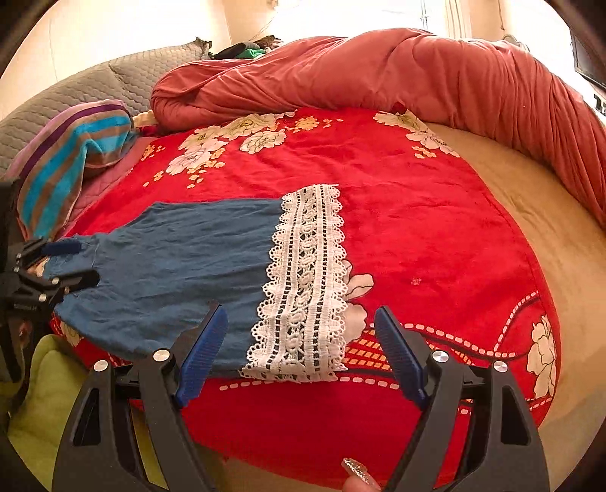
Operator: What's the difference between how far the bunched pink-red duvet seen at x=378, y=79 is and how far the pants seen at x=182, y=265 is from the camera?
Robot: 25.3 centimetres
Operator: Tell me the distance between the pants seen at x=182, y=265 and the bunched pink-red duvet seen at x=378, y=79.
Robot: 63.6 centimetres
Operator: What's the z-distance of pixel x=274, y=167 from the camera?
Robot: 37.9 centimetres
Operator: Tell me which of pixel x=270, y=167 and pixel x=347, y=131 is more distant from the lens.
Robot: Pixel x=347, y=131
Operator: Looking at this photo, what's the depth of pixel x=421, y=80?
Robot: 43.0 centimetres
Operator: How far is pixel x=253, y=85 from me, looking through this camera?
Robot: 56.9 centimetres
Operator: pixel x=231, y=424 vs pixel x=356, y=252, which is further away
Robot: Pixel x=356, y=252
